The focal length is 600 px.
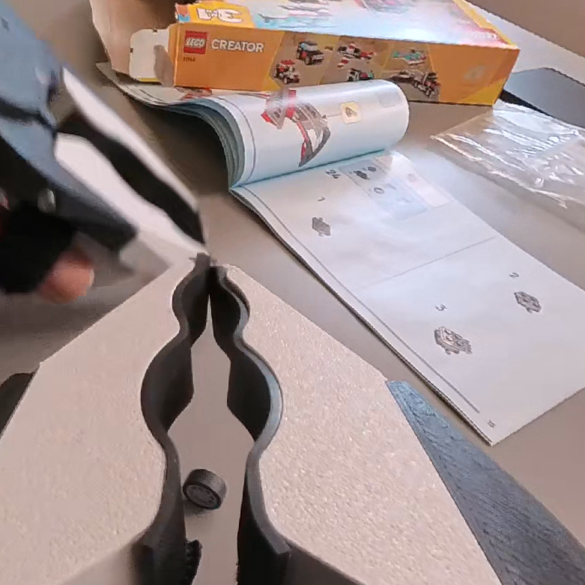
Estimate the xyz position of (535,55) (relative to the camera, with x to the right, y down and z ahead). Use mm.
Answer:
(225, -224, 628)

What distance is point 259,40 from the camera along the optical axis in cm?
42.8

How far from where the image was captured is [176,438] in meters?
0.221

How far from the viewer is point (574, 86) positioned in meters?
0.582

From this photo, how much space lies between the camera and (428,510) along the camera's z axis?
3.02 inches

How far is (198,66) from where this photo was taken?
0.427 meters

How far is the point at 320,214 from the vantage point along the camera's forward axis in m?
0.346

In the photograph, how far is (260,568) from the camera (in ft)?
0.237

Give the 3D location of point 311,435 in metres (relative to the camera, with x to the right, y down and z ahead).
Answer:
(0.002, 0.021, 0.086)

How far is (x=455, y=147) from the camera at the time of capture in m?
0.442

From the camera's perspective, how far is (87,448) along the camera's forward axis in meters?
0.078
